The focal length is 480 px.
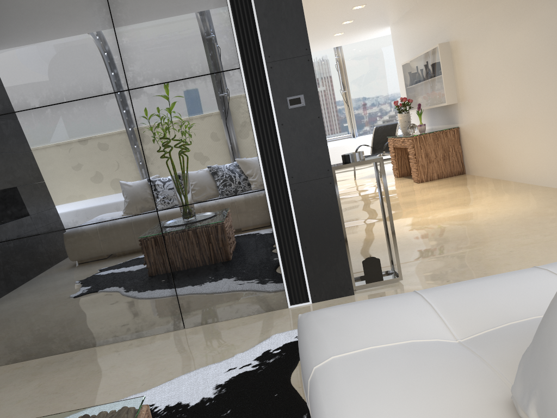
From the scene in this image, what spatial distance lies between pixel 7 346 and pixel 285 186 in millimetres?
2123

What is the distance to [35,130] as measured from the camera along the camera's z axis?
9.88 ft

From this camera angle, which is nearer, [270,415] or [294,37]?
[270,415]

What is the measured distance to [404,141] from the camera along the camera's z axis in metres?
7.87

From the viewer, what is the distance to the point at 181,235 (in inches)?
124

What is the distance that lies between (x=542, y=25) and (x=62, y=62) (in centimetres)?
464

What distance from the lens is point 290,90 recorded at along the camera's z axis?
304cm

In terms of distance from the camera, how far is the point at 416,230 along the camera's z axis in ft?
15.3

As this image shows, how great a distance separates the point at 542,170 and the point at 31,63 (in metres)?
5.22

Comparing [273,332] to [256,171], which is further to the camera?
[256,171]

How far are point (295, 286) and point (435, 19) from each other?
608 cm

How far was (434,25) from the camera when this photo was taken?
7673 millimetres

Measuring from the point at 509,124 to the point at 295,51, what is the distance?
409 centimetres

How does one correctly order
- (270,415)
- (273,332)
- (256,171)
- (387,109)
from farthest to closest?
(387,109) → (256,171) → (273,332) → (270,415)

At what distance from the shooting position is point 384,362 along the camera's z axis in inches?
51.0

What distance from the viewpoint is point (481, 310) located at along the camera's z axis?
1510 mm

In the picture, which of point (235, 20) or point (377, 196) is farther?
point (377, 196)

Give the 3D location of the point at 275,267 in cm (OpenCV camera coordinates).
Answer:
(-2, 39, 320)

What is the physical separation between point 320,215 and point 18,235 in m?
1.95

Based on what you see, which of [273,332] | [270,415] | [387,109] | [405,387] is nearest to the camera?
[405,387]

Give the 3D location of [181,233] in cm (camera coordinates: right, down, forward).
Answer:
(-63, 16, 314)

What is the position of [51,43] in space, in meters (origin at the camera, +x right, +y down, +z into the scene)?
(-1.39, -1.01, 2.95)

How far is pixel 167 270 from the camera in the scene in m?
3.17
